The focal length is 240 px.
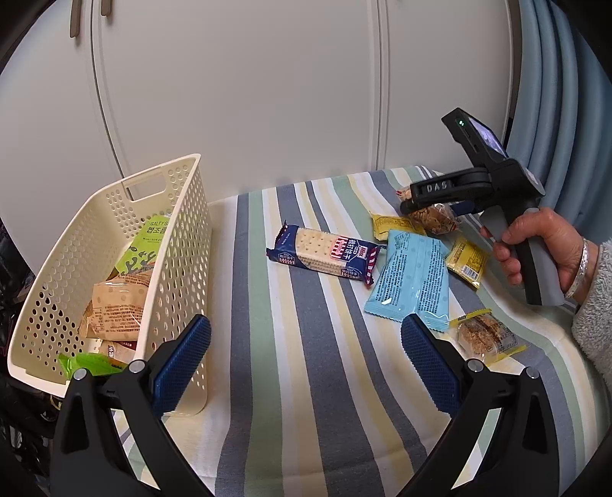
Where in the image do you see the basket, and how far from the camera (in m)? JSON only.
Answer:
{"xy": [115, 214], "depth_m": 0.271}

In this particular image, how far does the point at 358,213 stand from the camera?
325mm

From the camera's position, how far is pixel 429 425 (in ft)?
0.401

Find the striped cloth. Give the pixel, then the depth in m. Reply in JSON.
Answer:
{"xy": [268, 421], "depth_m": 0.139}

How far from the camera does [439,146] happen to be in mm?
404

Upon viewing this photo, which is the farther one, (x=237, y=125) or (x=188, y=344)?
(x=237, y=125)

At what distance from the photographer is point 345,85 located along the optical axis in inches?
11.70

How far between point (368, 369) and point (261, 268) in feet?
0.507

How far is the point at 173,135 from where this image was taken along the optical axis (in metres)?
0.283

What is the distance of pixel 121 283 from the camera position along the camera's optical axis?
15.4 cm

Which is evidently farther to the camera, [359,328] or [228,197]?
[228,197]

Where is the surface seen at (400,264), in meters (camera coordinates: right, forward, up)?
(0.095, 0.217, -0.013)

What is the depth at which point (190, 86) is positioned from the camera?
0.243 m

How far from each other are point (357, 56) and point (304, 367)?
41.3 cm

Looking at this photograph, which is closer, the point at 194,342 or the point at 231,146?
the point at 194,342

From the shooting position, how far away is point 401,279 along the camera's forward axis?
20.8 centimetres

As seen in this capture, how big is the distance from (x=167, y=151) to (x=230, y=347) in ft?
0.975

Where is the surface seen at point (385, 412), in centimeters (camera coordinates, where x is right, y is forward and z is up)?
(6.1, 13.7, -11.9)

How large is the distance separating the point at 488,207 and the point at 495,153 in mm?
56
